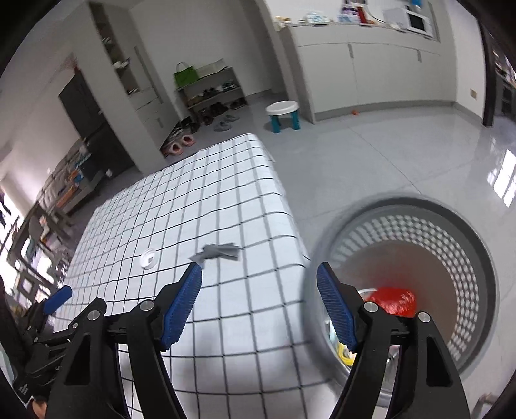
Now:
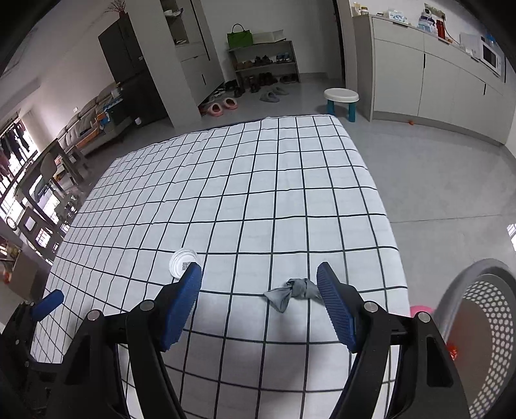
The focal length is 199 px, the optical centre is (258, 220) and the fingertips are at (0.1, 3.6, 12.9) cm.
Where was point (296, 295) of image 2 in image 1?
[209, 255]
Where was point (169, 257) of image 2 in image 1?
[140, 258]
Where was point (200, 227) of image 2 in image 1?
[157, 235]
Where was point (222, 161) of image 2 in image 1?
[170, 190]
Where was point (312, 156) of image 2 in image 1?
[228, 169]
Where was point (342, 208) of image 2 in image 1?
[242, 197]
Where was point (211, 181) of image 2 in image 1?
[163, 206]
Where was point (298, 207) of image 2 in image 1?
[214, 206]
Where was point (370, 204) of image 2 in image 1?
[264, 189]
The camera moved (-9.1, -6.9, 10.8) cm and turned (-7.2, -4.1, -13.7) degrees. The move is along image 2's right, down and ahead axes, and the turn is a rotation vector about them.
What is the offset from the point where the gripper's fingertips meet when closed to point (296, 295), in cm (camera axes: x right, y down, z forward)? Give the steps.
In image 1: (209, 255)
Lens distortion: too large to triangulate
Estimated depth ≈ 17.3 cm
Right of the camera ≈ 3.5 cm
Down from the camera ≈ 7.0 cm
From the fingertips = (right, down, depth) - fingertips = (3.5, 7.0, 17.3) - (0.1, 3.6, 12.9) = (3.4, 3.4, 4.4) cm
If I closed now, would that point be between the fingertips? no
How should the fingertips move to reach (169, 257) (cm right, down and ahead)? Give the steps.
In image 1: (140, 258)
Lens distortion: noticeable, but triangulation still works here
With the camera's turn undone = (140, 258) rotated by (7.2, 4.1, 13.7) degrees = (157, 206)
Parallax in y = 206 - 257 = -51 px
Pixels from centre = 206 - 220 = -14 px
Depth = (focal length · move down - pixels from centre · move ahead) / parallax = (199 · (-6.9) - (-14) · 10.8) / (-51) = (-1373.1 - (-151.2)) / (-51) = -1221.9 / (-51) = 24.0 cm
Right of the camera ≈ -11.7 cm
Down from the camera ≈ 4.8 cm
From the fingertips = (right, down, depth) - fingertips = (-11.7, 4.8, 24.0) - (0.1, 3.6, 12.9) = (-11.8, 1.2, 11.1) cm
If I closed now, would that point be between the fingertips? no
